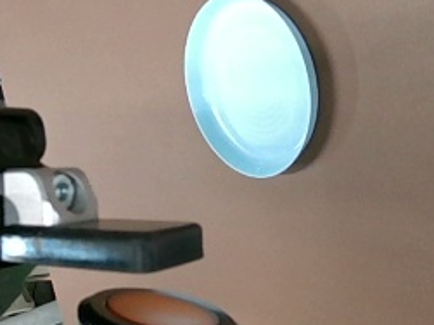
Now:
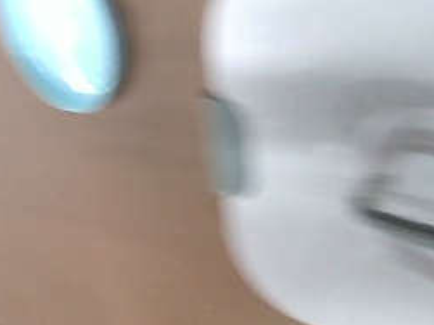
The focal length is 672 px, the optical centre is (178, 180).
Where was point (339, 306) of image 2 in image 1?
out of view
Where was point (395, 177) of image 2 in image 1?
out of view
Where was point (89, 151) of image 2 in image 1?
[261, 221]
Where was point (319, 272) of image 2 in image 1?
out of view
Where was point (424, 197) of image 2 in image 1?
out of view
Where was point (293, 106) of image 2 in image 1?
out of view
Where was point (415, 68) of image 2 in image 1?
out of view
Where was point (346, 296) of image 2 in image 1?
out of view
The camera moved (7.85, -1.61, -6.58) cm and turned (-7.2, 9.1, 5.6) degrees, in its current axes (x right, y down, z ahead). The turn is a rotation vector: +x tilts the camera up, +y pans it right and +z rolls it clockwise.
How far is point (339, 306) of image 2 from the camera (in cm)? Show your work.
In image 1: out of view, so can't triangulate
Estimated depth ≈ 39.8 cm
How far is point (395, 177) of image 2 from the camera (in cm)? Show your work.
In image 1: out of view, so can't triangulate
Estimated depth ≈ 33.5 cm
